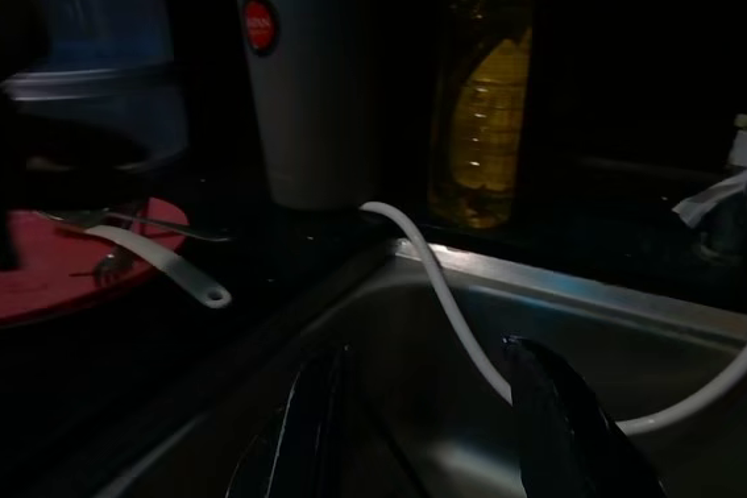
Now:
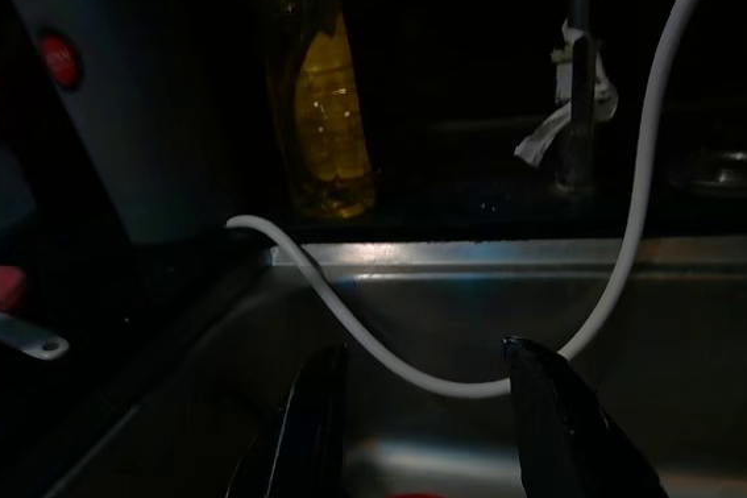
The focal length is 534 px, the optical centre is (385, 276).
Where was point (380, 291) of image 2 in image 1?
[495, 307]
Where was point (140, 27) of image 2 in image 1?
[336, 9]
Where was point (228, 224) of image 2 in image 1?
[364, 207]
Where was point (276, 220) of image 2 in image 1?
[410, 214]
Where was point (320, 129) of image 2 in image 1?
[474, 139]
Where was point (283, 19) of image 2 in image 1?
[470, 26]
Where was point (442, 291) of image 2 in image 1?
[558, 323]
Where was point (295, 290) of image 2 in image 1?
[415, 285]
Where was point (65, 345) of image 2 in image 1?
[228, 298]
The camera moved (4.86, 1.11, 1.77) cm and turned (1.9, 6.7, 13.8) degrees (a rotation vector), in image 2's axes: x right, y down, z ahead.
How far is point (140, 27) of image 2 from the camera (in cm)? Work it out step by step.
Match in image 1: (336, 9)
Lens distortion: small
Corrected for the turn = (336, 9) rotated by (-1.9, -6.7, -13.8) degrees = (213, 51)
Parallax in x = 213 - 140 = 73 px
Pixels from centre = 213 - 385 = -172 px
Depth = (focal length · move right - pixels from centre · move ahead) / parallax = (534 · 4.86 - (-172) · 1.77) / 73 = (2595.24 - (-304.44)) / 73 = 2899.68 / 73 = 39.7 cm
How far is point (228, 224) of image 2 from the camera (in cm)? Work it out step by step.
Match in image 1: (364, 207)
Lens distortion: small
Corrected for the turn = (364, 207) rotated by (-1.9, -6.7, -13.8) degrees = (288, 239)
Parallax in x = 288 - 228 = 60 px
Pixels from centre = 288 - 385 = -97 px
Depth = (focal length · move right - pixels from centre · move ahead) / parallax = (534 · 4.86 - (-97) · 1.77) / 60 = (2595.24 - (-171.69)) / 60 = 2766.93 / 60 = 46.1 cm
